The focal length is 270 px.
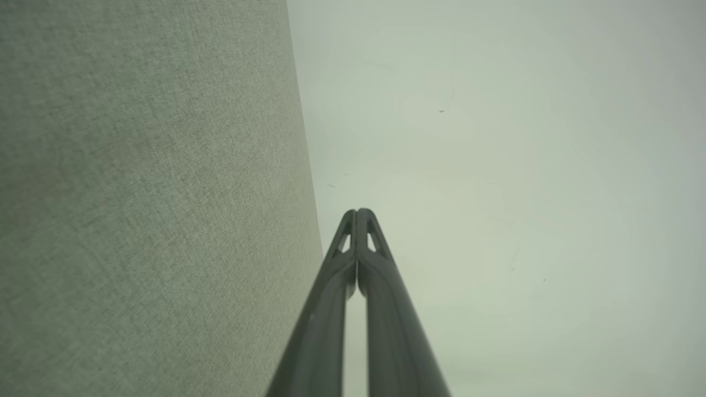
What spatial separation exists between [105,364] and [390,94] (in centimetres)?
50.4

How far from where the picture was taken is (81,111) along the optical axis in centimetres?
11.8

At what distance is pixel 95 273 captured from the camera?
0.414 feet

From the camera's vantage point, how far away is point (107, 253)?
132 mm

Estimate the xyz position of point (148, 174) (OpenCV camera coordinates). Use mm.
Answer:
(-122, -21, 154)

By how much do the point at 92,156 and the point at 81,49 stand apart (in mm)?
50

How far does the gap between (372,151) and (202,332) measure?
0.426m

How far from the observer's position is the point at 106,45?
0.128 m

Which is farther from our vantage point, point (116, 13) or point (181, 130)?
point (181, 130)

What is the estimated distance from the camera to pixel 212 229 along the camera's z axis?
0.698 ft

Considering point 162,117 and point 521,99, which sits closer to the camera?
point 162,117

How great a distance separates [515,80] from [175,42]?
1.682ft

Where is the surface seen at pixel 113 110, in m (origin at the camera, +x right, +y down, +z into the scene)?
(-0.126, -0.051, 0.133)

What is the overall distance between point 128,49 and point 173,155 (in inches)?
2.46

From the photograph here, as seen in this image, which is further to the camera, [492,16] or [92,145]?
[492,16]

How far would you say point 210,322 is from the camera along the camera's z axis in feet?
0.689

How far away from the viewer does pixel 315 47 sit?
486 millimetres

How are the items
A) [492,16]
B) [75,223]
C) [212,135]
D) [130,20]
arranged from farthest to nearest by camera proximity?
1. [492,16]
2. [212,135]
3. [130,20]
4. [75,223]

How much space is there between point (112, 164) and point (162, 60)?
0.077 m

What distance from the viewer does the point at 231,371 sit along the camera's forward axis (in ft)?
0.794

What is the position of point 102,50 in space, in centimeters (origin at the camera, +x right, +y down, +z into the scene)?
(-12.7, -8.0, 12.6)

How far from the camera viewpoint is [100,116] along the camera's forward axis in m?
0.127

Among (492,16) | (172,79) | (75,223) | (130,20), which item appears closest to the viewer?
(75,223)
